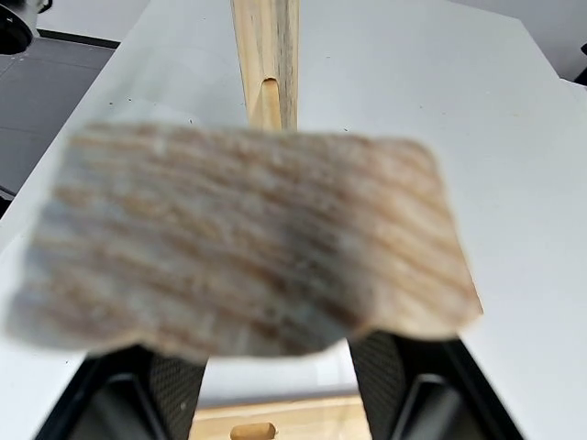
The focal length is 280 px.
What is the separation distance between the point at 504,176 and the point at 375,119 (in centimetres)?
18.5

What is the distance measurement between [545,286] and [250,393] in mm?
320

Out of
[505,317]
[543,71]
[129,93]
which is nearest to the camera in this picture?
[505,317]

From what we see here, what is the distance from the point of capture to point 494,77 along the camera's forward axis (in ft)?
1.575

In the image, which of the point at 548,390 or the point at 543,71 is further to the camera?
the point at 543,71

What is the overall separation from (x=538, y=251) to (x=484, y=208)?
0.239 feet

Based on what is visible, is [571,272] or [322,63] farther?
[322,63]

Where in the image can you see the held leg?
(248,247)

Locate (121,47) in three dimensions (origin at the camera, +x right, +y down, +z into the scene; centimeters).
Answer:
(-23.6, -27.4, 40.1)

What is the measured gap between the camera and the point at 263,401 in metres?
0.211

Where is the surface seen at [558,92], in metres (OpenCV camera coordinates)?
(0.487, -0.258, 0.489)

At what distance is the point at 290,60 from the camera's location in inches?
5.60

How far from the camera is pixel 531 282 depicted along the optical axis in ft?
0.966

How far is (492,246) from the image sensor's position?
12.20 inches

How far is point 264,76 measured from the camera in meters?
0.143

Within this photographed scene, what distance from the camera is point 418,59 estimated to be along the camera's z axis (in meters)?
0.476

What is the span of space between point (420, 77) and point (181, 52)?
373mm

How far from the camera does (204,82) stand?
380 mm
